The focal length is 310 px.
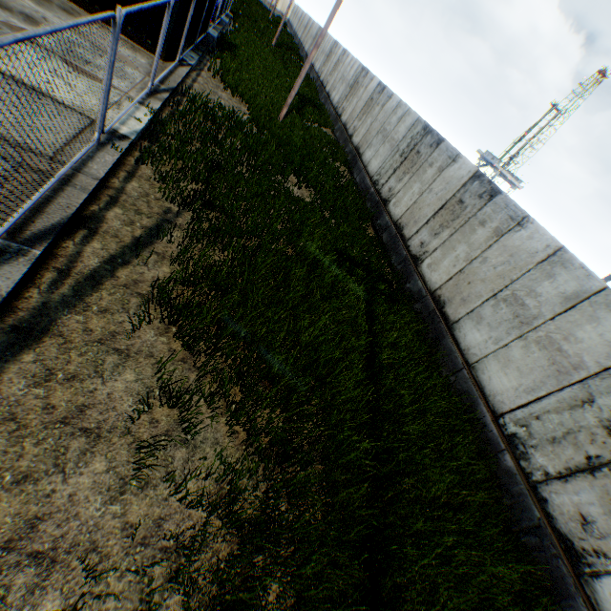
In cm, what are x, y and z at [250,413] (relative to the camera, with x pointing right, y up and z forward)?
(-73, -145, 408)

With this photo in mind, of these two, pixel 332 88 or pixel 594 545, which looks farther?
pixel 332 88

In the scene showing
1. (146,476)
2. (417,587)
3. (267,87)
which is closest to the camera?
(146,476)

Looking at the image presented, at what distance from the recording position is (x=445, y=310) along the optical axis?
8.20m

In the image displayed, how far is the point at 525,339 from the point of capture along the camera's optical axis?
632cm

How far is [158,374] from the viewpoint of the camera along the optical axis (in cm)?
392

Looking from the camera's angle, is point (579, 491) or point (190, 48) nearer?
point (579, 491)

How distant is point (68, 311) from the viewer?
3.79 metres

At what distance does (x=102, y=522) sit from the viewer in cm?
280

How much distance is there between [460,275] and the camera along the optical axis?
815 cm

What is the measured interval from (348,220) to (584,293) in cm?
679

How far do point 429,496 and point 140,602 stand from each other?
3.87 meters

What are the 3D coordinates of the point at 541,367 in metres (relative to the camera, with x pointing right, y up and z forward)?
(4.58, -1.19, 5.92)

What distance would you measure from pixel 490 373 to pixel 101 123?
918 centimetres

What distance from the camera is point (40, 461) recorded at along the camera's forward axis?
2.83 m

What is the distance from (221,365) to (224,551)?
6.61 ft

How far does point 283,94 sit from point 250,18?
2454cm

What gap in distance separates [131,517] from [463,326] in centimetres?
746

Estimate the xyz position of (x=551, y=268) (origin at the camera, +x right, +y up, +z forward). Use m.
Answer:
(5.10, 0.76, 6.34)

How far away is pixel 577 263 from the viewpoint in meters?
5.98

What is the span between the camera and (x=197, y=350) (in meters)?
4.24

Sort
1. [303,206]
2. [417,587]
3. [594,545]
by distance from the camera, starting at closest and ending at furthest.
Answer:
[417,587]
[594,545]
[303,206]
